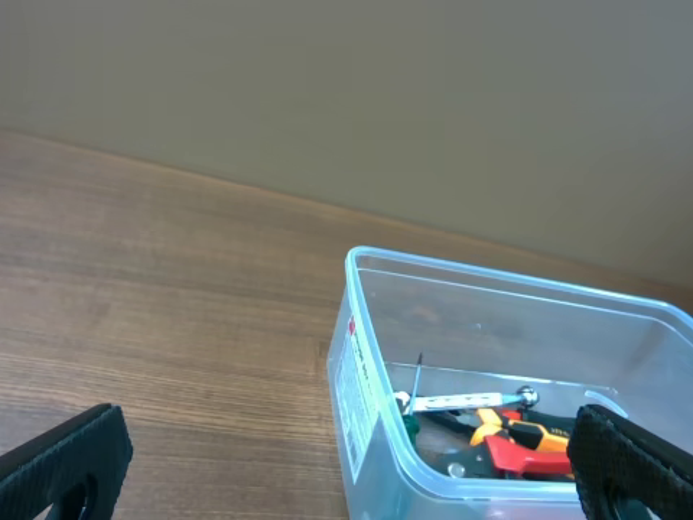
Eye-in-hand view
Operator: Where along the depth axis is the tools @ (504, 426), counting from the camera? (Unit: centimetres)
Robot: ~33.0 centimetres
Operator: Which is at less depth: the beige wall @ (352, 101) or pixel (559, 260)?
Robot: The beige wall @ (352, 101)
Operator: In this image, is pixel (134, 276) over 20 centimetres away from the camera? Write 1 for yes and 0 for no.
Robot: 1
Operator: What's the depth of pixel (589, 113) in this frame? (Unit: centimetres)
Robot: ~59.7 centimetres
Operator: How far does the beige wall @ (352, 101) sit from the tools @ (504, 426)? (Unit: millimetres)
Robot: ~406 millimetres
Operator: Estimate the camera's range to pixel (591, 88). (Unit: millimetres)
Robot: ~580 millimetres
